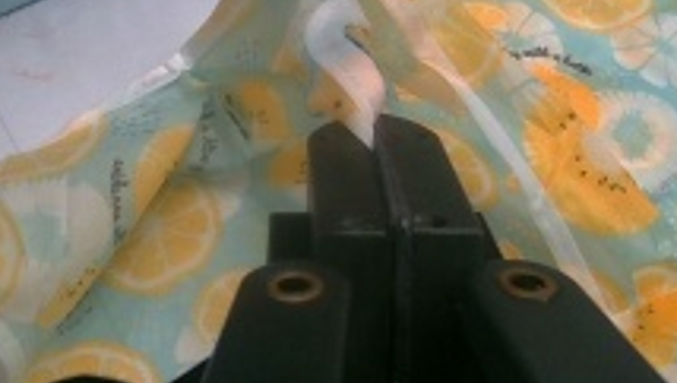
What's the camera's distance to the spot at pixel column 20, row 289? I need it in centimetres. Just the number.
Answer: 20.4
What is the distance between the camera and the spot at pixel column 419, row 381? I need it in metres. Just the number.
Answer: 0.083
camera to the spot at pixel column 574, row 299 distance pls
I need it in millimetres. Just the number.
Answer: 73
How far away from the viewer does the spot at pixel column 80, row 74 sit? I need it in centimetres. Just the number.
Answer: 28.9
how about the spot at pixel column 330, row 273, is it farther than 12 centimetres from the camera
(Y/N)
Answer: N
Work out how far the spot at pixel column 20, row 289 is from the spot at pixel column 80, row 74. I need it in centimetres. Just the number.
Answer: 11.8
